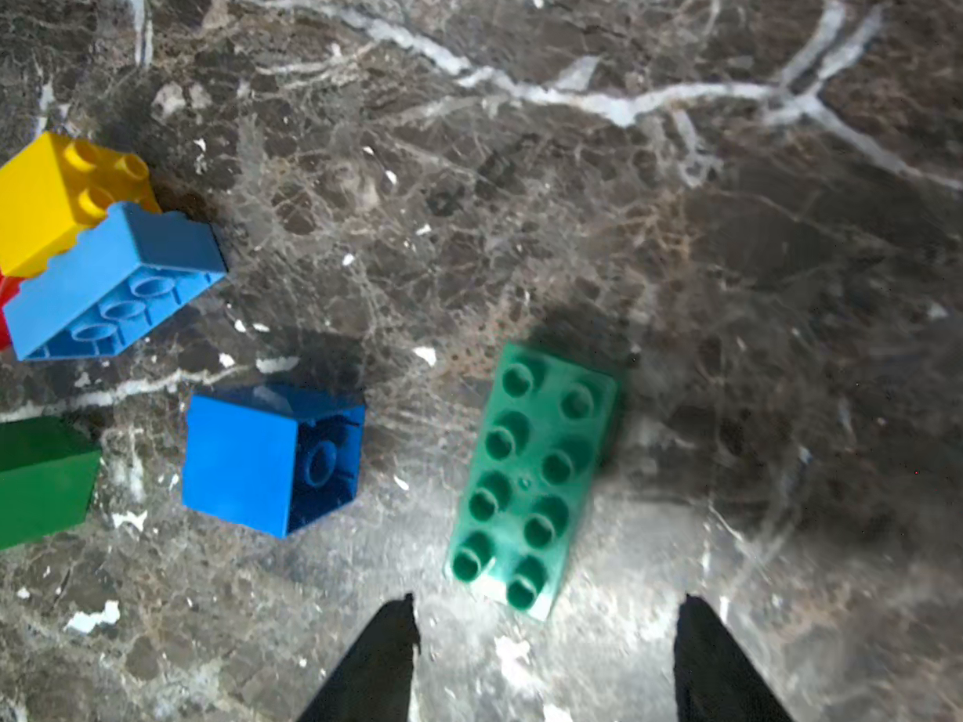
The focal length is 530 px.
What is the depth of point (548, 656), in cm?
15.9
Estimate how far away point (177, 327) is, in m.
0.197
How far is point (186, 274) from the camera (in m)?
0.187
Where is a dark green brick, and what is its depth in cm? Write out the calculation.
Location: (532, 474)
Endpoints: (494, 591), (565, 360)
Size in the image = sqrt((565 - 494)**2 + (591 - 360)**2) = 242 px
Physical size ~ 6.1 cm
Depth = focal length * physical size / size in the image = 530 * 6.1 / 242 = 13.4 cm
